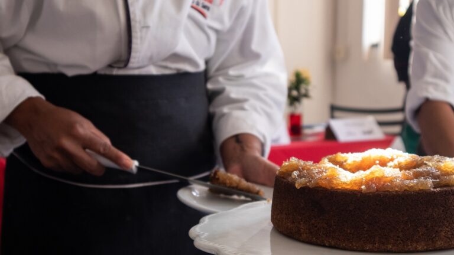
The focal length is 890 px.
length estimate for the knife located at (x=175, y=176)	0.30 m
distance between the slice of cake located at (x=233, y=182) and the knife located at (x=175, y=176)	0.09 m
